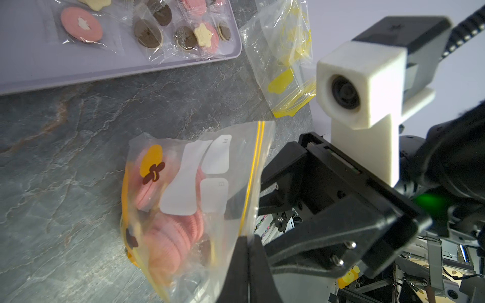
the lilac tray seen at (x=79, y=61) lateral position vs fingertips (millimeters; use signs: + is right): -170
the bag seen at (x=275, y=34) lateral position vs fingertips (millimeters; positive means right): 60
the lilac tray observed depth (millimeters): 176
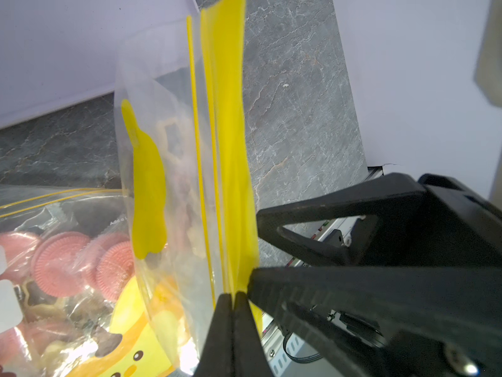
the yellow zip strip seen at (x=88, y=193) lateral position vs fingertips (millimeters; positive means right): -125
the ziploc bag seen at (x=33, y=303) lateral position vs fingertips (millimeters; positive means right): -135
the ziploc bag seen at (x=33, y=303) observed depth (millimeters): 146
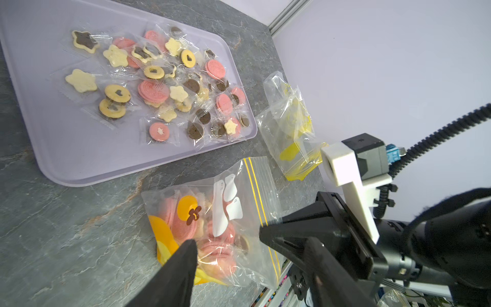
the lilac tray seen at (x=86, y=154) lateral position vs fingertips (millimeters; positive means right): -207
the ziploc bag seen at (x=283, y=122) lateral position vs fingertips (millimeters; use signs: + is right): 91
the ziploc bag seen at (x=283, y=122) observed depth (millimeters): 431
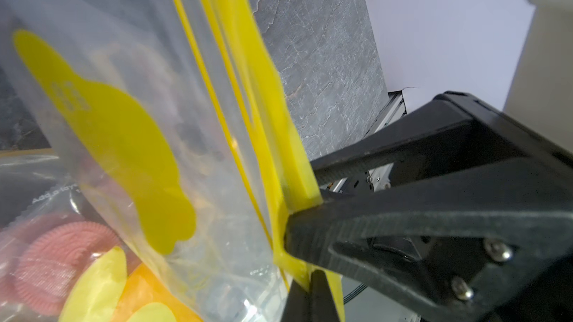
the ziploc bag seen at (x=61, y=295) lateral position vs fingertips (millimeters; count right as positive): -128
the ziploc bag seen at (x=61, y=295) observed depth (millimeters): 125
